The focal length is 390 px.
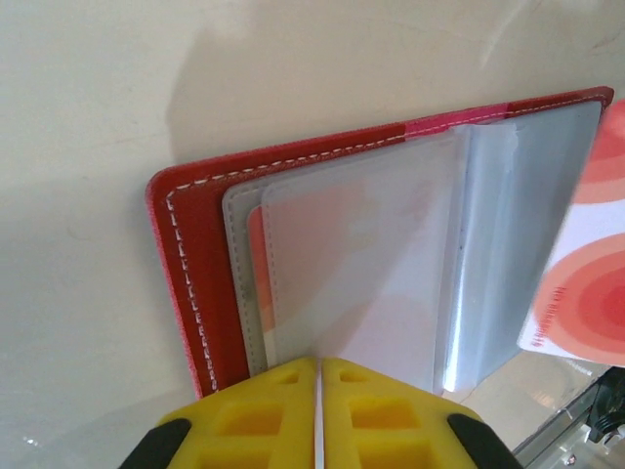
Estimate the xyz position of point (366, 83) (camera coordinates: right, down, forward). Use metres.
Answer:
(0.012, -0.033, 0.083)

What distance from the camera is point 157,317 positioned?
75 millimetres

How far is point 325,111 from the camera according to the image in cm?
8.0

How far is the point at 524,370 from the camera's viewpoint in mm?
192

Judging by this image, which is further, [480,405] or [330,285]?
[480,405]

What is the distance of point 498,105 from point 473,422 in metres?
0.086

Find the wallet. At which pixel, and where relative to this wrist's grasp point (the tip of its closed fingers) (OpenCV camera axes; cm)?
(189, 283), offset (-2.4, -2.6, -2.3)

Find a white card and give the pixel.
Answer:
(576,283)

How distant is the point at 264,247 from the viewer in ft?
0.243

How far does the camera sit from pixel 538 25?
10.8 centimetres

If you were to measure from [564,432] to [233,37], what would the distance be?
0.337 m

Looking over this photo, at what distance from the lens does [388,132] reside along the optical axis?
0.088 m

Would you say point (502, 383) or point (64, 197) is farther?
point (502, 383)

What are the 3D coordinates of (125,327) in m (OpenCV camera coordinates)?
(-0.035, 0.018, 0.072)

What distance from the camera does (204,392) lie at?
0.261 feet

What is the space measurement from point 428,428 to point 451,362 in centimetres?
7.5

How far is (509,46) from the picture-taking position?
0.105 m

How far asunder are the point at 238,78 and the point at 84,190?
0.032 meters

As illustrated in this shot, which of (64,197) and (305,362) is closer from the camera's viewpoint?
(64,197)
